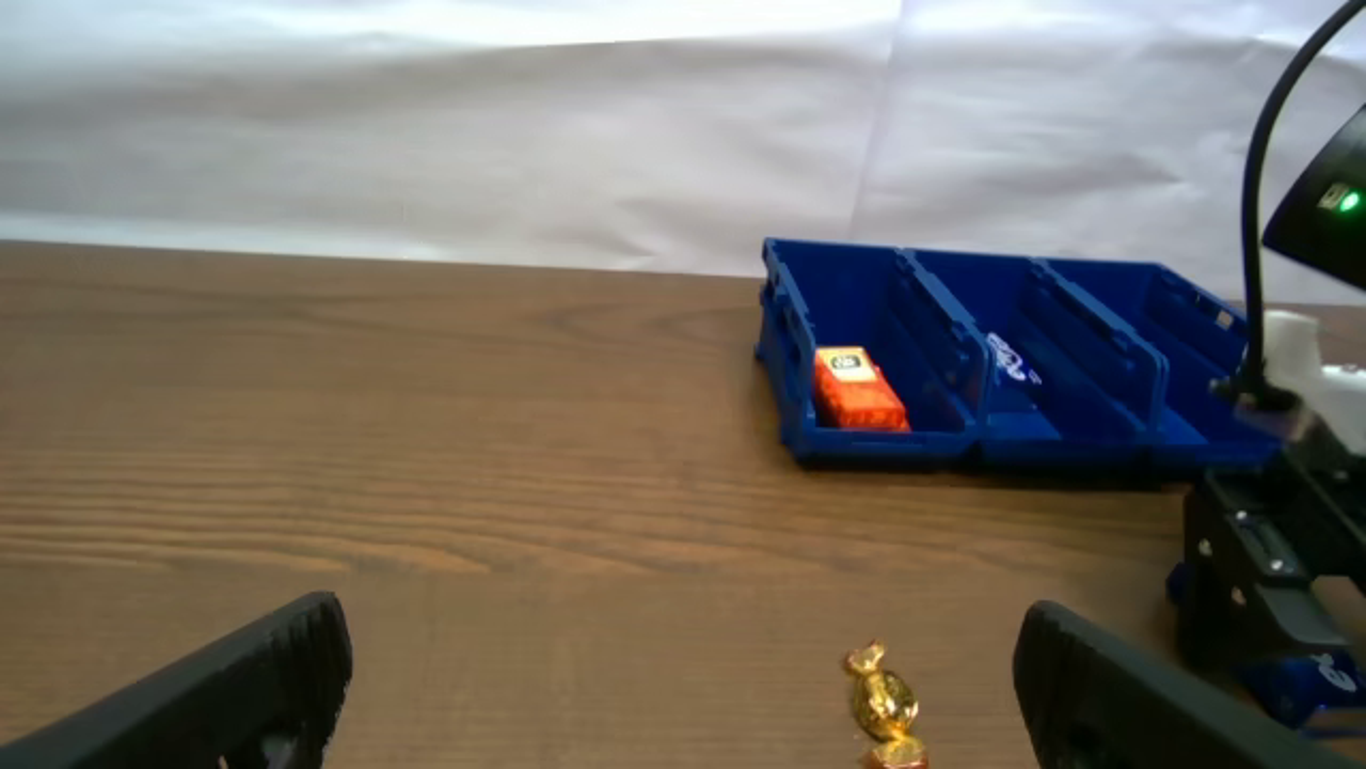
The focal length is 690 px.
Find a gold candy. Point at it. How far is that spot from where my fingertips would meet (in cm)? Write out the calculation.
Where the fingertips would meet: at (669, 642), depth ~ 9.6 cm
Gold candy: at (884, 703), depth ~ 26.6 cm
Ahead = object depth - fingertip depth = 26.6 - 9.6 = 17.0 cm
Right of the fingertips ~ 8.4 cm
Down from the fingertips ~ 8.7 cm
Distance = sqrt(ahead**2 + right**2 + down**2) = sqrt(17.0**2 + 8.4**2 + 8.7**2) = 20.9 cm
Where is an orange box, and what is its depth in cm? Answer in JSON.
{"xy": [856, 398], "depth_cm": 38.2}
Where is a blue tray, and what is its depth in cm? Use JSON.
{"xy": [1106, 409], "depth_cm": 39.8}
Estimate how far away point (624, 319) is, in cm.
53.8
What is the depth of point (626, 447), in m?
0.40
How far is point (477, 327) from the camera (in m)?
0.51
